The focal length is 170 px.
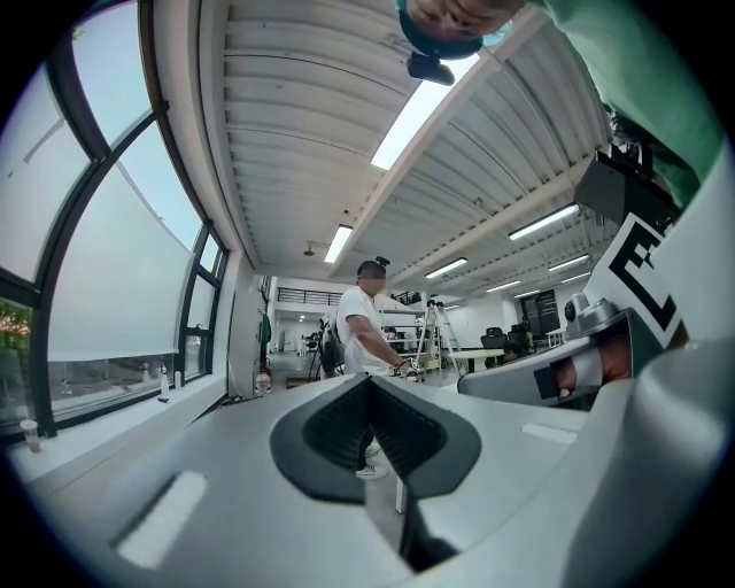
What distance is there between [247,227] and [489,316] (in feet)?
22.673

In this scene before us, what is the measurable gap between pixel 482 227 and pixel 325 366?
10.359ft

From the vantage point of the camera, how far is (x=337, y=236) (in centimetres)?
242.0

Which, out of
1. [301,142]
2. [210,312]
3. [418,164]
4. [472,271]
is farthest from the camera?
[472,271]

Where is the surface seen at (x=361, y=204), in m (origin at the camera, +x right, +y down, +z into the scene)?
(-0.052, -1.224, 2.303)

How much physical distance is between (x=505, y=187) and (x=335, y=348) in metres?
2.829

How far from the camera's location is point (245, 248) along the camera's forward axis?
289.7 centimetres

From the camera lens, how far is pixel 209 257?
7.188 feet

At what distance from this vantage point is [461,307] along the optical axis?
231.98 inches

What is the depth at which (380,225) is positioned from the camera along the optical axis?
2784 mm

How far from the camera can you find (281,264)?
4094 mm

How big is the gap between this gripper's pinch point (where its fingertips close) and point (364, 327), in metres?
0.819

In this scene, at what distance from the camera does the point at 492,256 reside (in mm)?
3758

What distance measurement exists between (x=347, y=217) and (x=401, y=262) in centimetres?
203.2

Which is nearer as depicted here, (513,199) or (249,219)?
(513,199)

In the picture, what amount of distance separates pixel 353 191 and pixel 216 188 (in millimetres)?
1649

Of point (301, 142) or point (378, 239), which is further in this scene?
point (378, 239)

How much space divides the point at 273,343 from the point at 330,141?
5181mm

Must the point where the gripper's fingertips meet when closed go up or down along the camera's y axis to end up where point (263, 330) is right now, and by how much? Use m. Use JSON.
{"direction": "down", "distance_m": 0.892}

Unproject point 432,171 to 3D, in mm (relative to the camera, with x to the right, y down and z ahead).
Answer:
(788, -1401, 1716)

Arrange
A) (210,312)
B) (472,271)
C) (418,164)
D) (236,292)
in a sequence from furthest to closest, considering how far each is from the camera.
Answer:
(472,271) > (236,292) > (210,312) > (418,164)

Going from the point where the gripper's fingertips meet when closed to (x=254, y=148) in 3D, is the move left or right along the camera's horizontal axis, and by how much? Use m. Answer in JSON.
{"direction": "left", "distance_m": 1.158}

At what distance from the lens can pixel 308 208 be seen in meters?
2.321

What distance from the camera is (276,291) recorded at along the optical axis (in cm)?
495.0

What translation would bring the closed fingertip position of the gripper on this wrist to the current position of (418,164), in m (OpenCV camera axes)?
(0.593, -1.472, 1.533)

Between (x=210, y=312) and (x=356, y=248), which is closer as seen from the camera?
(x=210, y=312)

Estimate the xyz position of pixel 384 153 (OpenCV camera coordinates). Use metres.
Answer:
(0.161, -1.153, 1.217)
